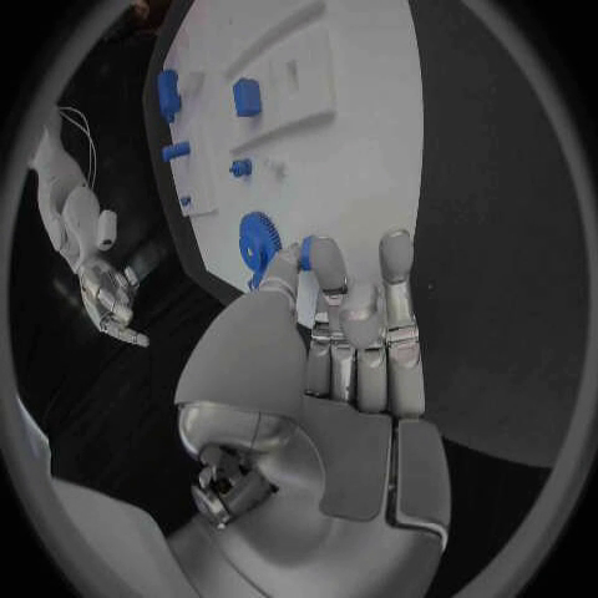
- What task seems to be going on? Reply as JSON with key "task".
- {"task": "a robot hand handling small plastic parts on a table"}
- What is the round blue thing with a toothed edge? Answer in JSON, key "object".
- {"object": "gear"}
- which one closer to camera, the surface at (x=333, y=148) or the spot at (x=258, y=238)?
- The surface at (x=333, y=148)
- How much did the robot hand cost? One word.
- Unknown
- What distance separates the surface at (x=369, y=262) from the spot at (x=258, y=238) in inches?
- 4.0 inches
